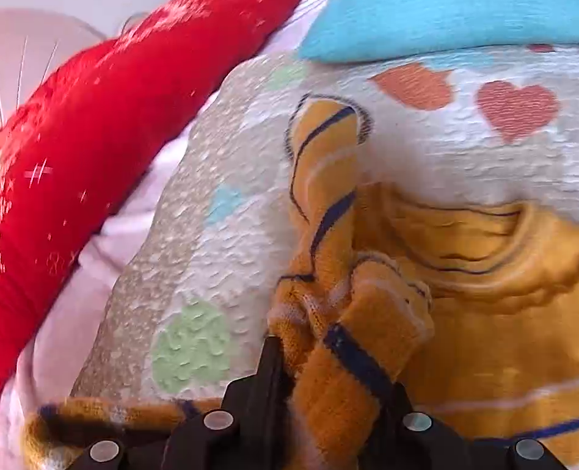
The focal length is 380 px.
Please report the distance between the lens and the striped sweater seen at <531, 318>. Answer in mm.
174 mm.
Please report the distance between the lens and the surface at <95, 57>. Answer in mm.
787 mm.
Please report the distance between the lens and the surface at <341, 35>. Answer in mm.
407 mm.
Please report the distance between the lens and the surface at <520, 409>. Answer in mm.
146 mm.
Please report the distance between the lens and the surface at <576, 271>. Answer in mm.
173 mm.
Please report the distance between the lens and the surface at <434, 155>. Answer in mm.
315 mm.
